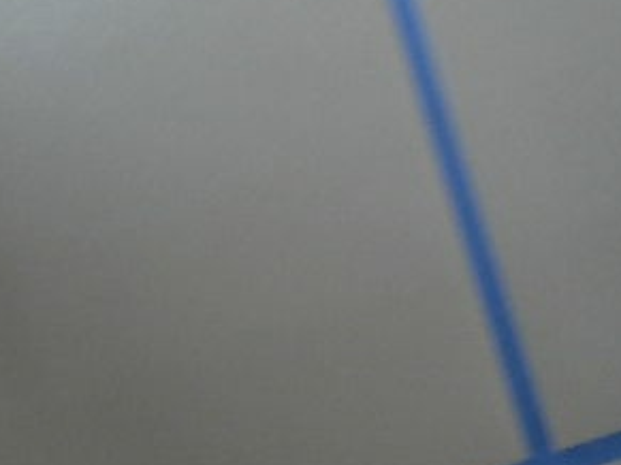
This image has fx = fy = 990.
How far are the surface at <135, 359> and the surface at <611, 33> from each other? Tell me briefly.
Answer: Around 22.8 centimeters, point to point.
Range to the surface at <252, 327>? Tell me briefly.
Answer: The surface at <252, 327> sits about 39.6 centimeters away.
Can you tell how far the surface at <611, 33> is from the camera? Tell me briefly.
Answer: About 37.5 centimeters.
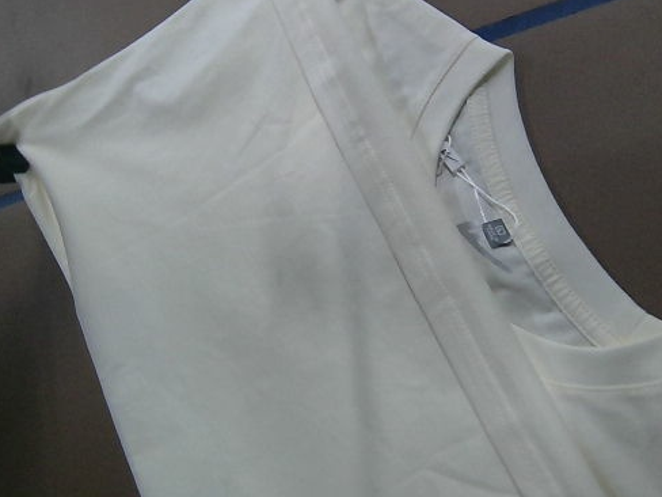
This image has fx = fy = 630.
How far are the surface at <468, 265> and the surface at <411, 171> from each other? Tell me briefly.
Answer: Around 6.0 centimeters, point to point.
Range to the surface at <197, 482>? Tell me briefly.
Answer: The surface at <197, 482> sits about 39.3 centimeters away.
Can you tell how far the surface at <468, 265> is from the camera? Tell me briefly.
Answer: About 32.6 centimeters.
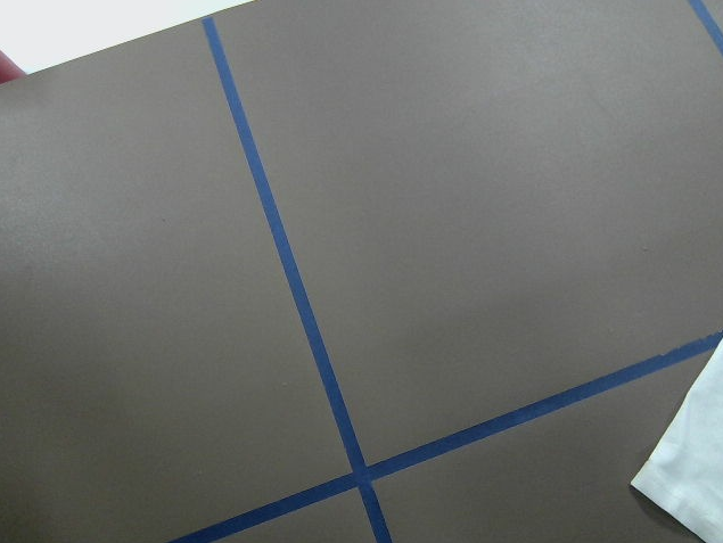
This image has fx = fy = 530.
How far are the surface at <696, 455> and the surface at <82, 361> from each other? Tell me briefly.
Answer: Around 44.4 centimeters, point to point.
Range to the surface at <652, 291>? Tell me briefly.
Answer: The surface at <652, 291> sits about 39.5 centimeters away.
Can you tell how far the surface at <696, 455> is from the camera? Tell me briefly.
Answer: About 36.4 centimeters.
